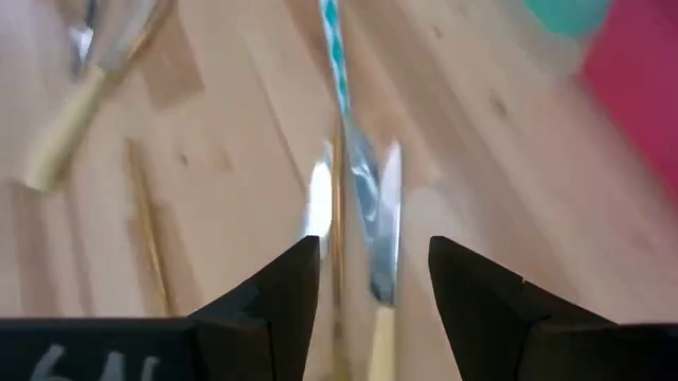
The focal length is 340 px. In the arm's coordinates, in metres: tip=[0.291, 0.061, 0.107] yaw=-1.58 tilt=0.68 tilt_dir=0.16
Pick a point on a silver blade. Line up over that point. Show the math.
Silver blade: at (385, 248)
Going straight down, the gripper lands at: (385, 275)
Offset right in the picture ≈ 0.000 m
Offset up in the picture ≈ 0.017 m
Picture right, in the arm's axes = (cos(yaw), sin(yaw)) = (cos(-1.58), sin(-1.58)) = (-0.009, -1.000)
Picture up, in the arm's axes = (-sin(yaw), cos(yaw)) = (1.000, -0.009)
Move = offset right * picture right + offset up * picture up = 0.000 * (-0.009, -1.000) + 0.017 * (1.000, -0.009) = (0.017, 0.000) m
Goal = tip + move = (0.291, 0.061) + (0.017, 0.000) = (0.308, 0.061) m
Length of the move = sqrt(0.017^2 + 0.000^2) = 0.017 m
Lined up already (within 0.02 m)? 0.017 < 0.02, so yes
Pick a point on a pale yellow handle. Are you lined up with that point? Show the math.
Pale yellow handle: at (57, 143)
Going straight down, the gripper lands at: (385, 275)
Offset right in the picture ≈ -0.252 m
Offset up in the picture ≈ 0.102 m
Picture right, in the arm's axes = (cos(yaw), sin(yaw)) = (cos(-1.58), sin(-1.58)) = (-0.009, -1.000)
Picture up, in the arm's axes = (-sin(yaw), cos(yaw)) = (1.000, -0.009)
Move = offset right * picture right + offset up * picture up = -0.252 * (-0.009, -1.000) + 0.102 * (1.000, -0.009) = (0.104, 0.251) m
Goal = tip + move = (0.291, 0.061) + (0.104, 0.251) = (0.395, 0.312) m
Length of the move = sqrt(0.104^2 + 0.251^2) = 0.272 m
Lined up (within 0.02 m)? 0.272 >= 0.02, so no
